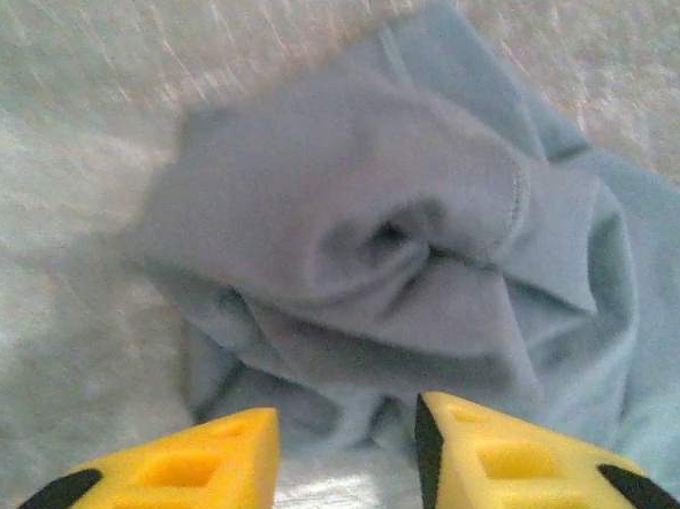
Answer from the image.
### Quick one: depth of the spot at pixel (88, 400)? Report lengths in millimetres.
about 153 mm

### Compare the depth of the spot at pixel (154, 369) and the spot at pixel (387, 504). Which is farther?
the spot at pixel (387, 504)

### How far is the spot at pixel (149, 462) from where the picture was taken? Report lengths in millimetres.
about 67 mm

### Give the depth of the spot at pixel (595, 337) relative to the camera. Report lengths in millimetres.
about 162 mm

